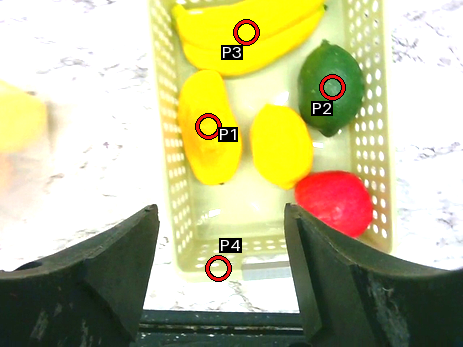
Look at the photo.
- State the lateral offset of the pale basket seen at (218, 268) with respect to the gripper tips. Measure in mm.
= 9 to the left
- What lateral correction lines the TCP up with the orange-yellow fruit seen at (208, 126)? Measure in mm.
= 18 to the left
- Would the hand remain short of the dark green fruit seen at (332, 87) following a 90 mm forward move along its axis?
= Yes.
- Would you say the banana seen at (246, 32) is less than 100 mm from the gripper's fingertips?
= No.
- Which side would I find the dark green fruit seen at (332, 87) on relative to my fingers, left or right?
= right
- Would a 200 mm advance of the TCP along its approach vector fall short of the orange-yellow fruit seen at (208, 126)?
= No.
